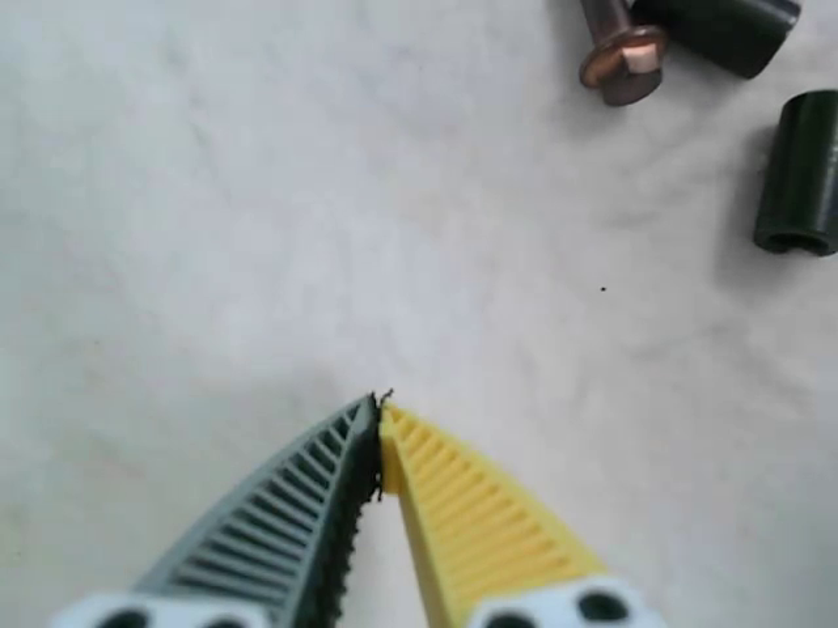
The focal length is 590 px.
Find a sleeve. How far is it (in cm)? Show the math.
Position in the image: (799, 170)
Edge pixels: (795, 97), (795, 249)
Apparent span = 249 - 97 = 152 px
True span ≈ 3.5 cm
Distance = focal length × true span / apparent span = 590 × 3.5 / 152 = 13.6 cm
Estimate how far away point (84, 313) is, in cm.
14.6
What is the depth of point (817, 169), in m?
0.129
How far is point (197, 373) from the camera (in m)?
0.143
